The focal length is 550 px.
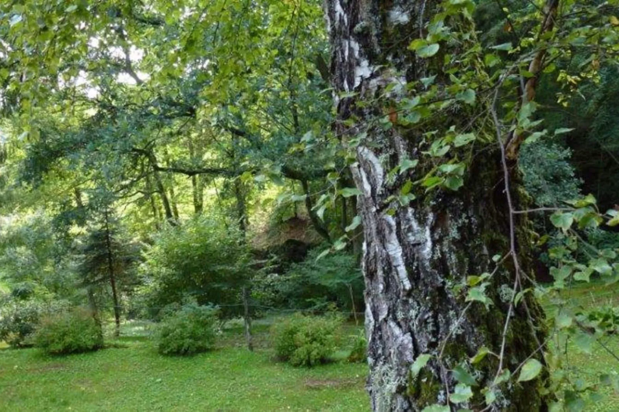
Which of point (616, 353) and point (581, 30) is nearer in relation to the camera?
point (581, 30)

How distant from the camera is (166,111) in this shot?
9875 mm

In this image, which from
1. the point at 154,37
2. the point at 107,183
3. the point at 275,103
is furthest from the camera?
the point at 107,183

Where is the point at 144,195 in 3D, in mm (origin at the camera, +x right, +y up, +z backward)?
(-4656, 310, -15547)

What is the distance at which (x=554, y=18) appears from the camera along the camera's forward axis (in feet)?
3.88

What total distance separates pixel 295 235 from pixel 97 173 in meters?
8.36

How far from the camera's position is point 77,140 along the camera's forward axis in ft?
33.7

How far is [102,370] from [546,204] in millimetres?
8879

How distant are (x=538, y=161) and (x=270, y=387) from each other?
6.58 metres

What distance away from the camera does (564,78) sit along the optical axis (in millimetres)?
2760

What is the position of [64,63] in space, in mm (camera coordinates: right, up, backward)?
(-1276, 744, -2873)

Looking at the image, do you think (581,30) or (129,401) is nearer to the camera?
(581,30)

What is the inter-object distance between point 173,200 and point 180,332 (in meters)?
13.3

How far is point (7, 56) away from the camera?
1.97 meters

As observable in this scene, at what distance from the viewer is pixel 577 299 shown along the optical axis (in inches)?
34.4

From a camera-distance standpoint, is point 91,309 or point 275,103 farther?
point 91,309

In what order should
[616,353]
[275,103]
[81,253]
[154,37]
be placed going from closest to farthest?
[154,37] < [616,353] < [275,103] < [81,253]

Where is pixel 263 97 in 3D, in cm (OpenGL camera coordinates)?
(-29, 68, -348)

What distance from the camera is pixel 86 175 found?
1114 centimetres

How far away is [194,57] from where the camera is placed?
9.21ft

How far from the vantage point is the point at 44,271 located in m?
14.9

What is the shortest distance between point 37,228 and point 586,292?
40.4 feet

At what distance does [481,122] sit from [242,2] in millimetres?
1880
